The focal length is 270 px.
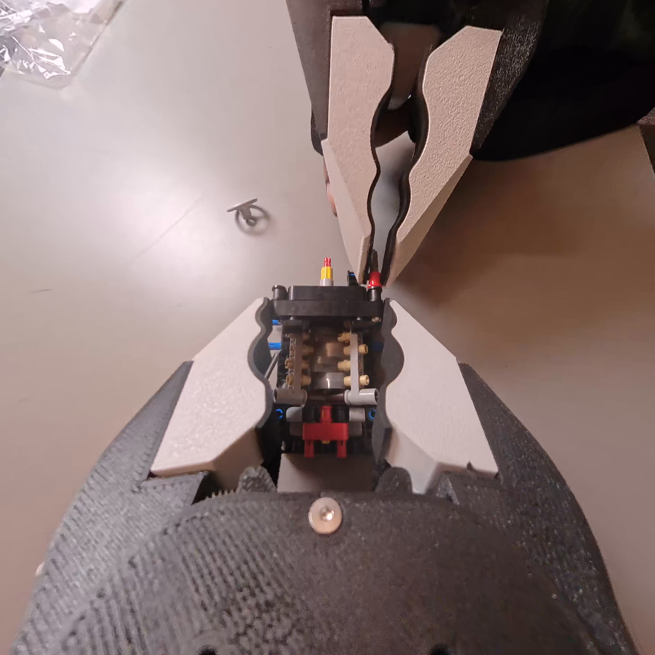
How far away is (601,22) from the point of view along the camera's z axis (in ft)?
0.639

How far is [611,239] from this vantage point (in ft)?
0.624

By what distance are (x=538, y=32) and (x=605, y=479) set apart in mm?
210

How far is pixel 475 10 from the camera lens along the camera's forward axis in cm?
10.2

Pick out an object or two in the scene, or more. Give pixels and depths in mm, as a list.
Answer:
- red bush (375, 279): 136 mm
- lego assembly (328, 361): 141 mm
- plastic bag (39, 39): 267 mm

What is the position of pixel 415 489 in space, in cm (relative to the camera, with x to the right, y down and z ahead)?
(2.2, 4.0, 6.8)

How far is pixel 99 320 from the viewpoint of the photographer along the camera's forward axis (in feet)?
0.613

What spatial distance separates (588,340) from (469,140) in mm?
147

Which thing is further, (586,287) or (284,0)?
(284,0)

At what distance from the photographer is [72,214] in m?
0.214

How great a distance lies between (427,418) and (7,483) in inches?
9.33

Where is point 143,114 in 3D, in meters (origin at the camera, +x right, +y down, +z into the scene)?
(-0.163, -0.189, 0.243)

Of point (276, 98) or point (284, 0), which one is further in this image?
point (284, 0)

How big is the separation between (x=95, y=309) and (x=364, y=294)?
0.612 feet

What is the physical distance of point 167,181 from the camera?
8.67 inches

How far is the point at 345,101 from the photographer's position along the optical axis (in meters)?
0.111

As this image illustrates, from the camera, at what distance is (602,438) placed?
155mm

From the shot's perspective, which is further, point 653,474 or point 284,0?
point 284,0
